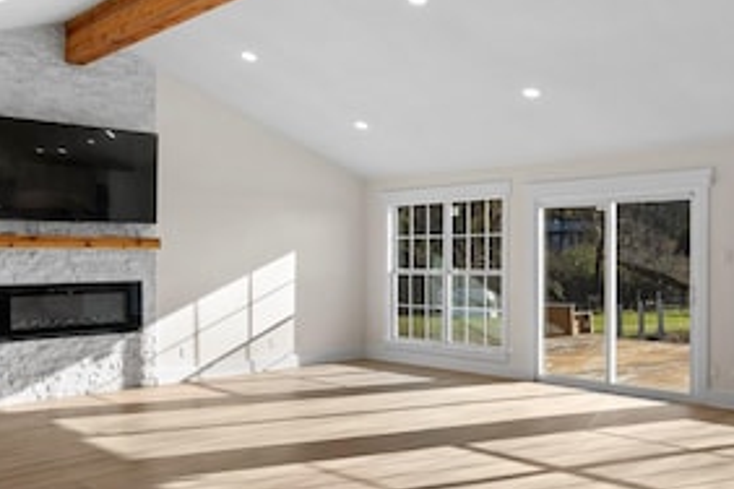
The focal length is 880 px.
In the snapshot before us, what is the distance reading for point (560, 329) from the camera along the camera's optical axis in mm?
9267

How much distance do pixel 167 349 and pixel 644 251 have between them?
4.87 meters

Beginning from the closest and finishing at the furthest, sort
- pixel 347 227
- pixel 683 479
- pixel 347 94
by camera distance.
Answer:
pixel 683 479 → pixel 347 94 → pixel 347 227

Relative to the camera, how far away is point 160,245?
28.6 feet

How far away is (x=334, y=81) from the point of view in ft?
26.4

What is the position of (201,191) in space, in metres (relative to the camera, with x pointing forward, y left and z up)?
(9.23, 1.73, 0.56)

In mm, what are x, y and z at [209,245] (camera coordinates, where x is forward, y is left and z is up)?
(9277, 1652, -7)

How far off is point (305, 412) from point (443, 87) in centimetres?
299

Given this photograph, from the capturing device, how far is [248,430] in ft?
21.6

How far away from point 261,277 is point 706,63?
5.25m

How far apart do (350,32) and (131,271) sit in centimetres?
335

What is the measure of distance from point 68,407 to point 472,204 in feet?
15.3

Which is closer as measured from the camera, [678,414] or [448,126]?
[678,414]

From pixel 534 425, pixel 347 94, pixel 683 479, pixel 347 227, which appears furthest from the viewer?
pixel 347 227

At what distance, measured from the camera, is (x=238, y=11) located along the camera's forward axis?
7.16 metres

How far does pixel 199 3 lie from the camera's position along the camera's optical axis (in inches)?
238

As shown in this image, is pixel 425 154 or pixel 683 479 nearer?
pixel 683 479

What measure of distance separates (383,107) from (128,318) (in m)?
3.20

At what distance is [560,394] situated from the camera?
8.23 m

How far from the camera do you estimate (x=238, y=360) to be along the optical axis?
9.49 meters

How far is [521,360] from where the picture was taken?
9.17 metres

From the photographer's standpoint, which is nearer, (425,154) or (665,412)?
(665,412)

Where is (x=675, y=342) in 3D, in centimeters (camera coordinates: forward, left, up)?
(934, -325, -102)
